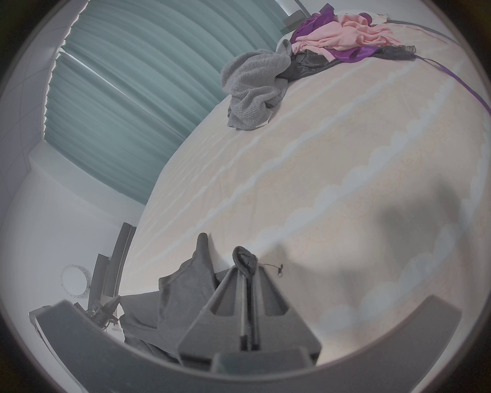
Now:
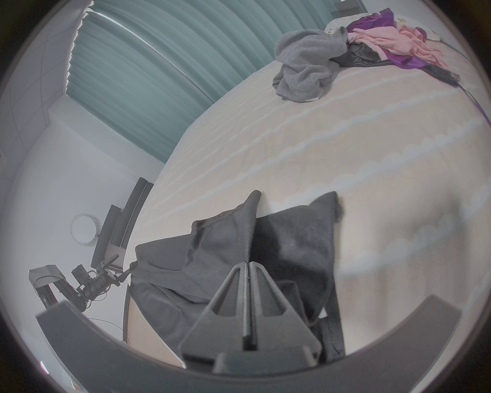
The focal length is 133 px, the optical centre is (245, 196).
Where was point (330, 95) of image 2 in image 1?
[279, 115]
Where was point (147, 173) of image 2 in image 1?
[130, 217]
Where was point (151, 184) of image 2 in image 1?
[135, 229]
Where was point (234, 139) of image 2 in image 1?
[196, 180]
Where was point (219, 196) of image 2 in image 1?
[183, 247]
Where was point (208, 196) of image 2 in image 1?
[175, 247]
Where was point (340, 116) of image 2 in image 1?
[290, 136]
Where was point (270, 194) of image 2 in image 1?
[225, 243]
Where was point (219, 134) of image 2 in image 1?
[185, 175]
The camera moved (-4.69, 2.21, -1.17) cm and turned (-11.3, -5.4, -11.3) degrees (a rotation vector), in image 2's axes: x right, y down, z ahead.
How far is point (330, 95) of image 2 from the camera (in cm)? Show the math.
In image 1: (279, 115)
Lens distortion: too large to triangulate
Estimated depth ~ 17.5 cm
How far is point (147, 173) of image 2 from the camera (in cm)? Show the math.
In image 1: (130, 217)
Lens distortion: too large to triangulate
Estimated depth ~ 206.5 cm
